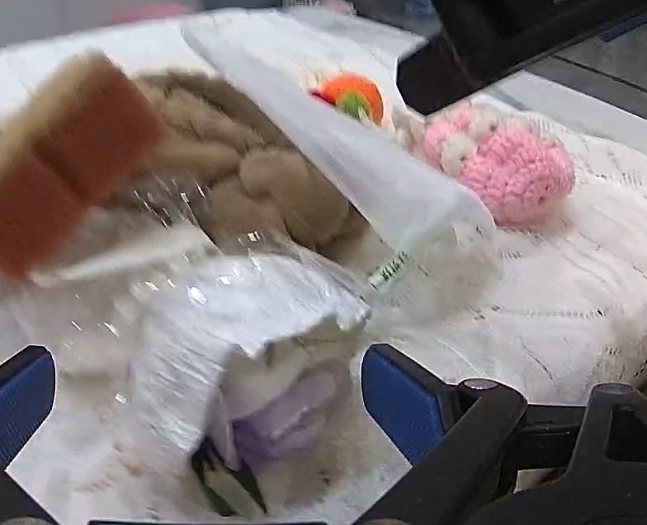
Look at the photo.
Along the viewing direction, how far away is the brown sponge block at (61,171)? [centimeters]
16.4
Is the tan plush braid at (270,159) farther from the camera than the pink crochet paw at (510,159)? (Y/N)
N
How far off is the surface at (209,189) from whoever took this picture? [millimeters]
240
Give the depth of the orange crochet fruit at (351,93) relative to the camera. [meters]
0.354
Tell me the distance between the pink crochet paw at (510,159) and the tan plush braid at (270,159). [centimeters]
12.4
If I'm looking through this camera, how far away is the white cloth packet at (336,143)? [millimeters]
243
